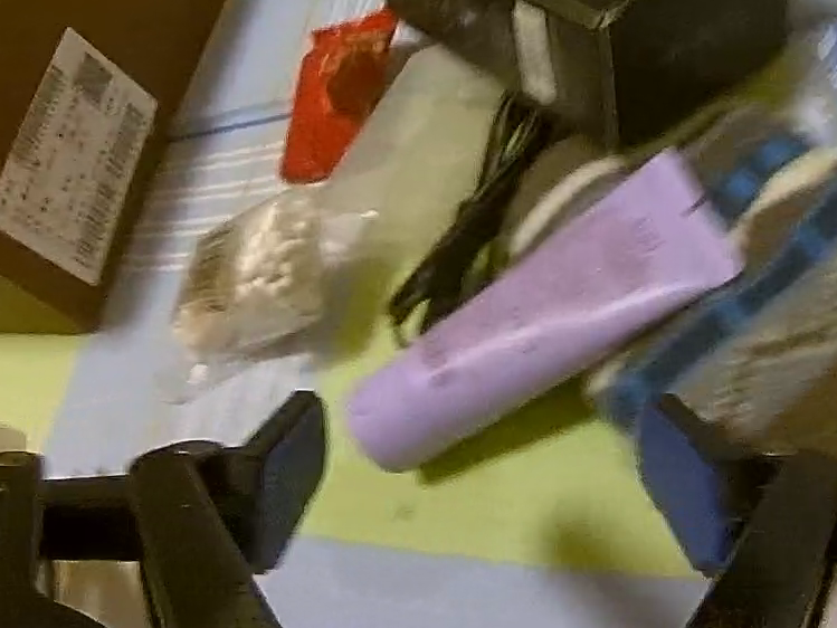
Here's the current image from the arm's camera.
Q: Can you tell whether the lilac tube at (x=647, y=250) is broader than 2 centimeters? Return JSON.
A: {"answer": true}
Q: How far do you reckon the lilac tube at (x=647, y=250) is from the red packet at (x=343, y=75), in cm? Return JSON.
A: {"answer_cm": 17.5}
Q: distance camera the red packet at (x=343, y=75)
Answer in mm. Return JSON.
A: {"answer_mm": 331}
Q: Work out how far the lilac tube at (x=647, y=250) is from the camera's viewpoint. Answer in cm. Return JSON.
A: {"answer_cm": 19.8}
